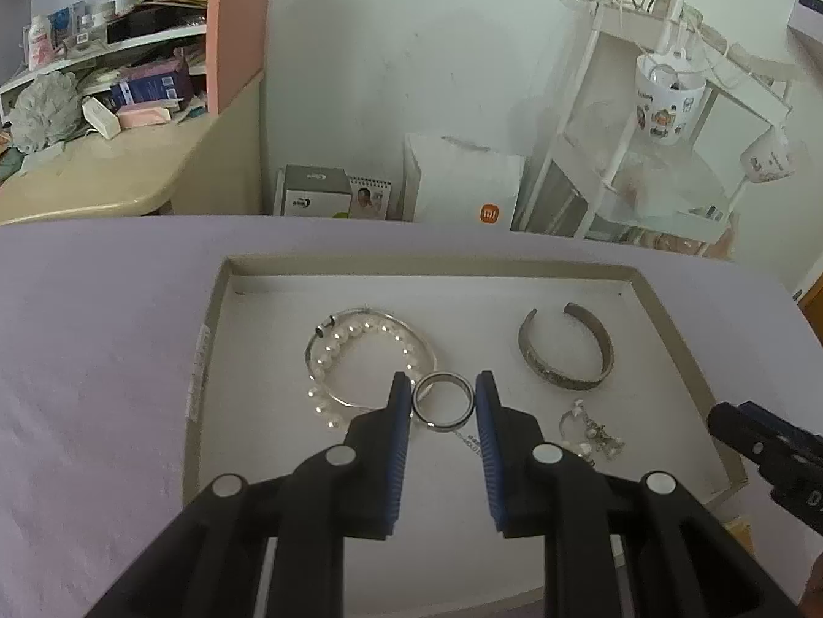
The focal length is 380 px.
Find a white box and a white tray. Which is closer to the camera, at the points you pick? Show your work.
White box: at (453, 180), depth ≈ 71.0 cm
White tray: at (446, 563), depth ≈ 13.3 cm
Compare the depths: 13.3 < 71.0
Closer to the camera: white tray
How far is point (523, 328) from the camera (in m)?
0.228
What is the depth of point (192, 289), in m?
0.196
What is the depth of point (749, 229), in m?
1.094
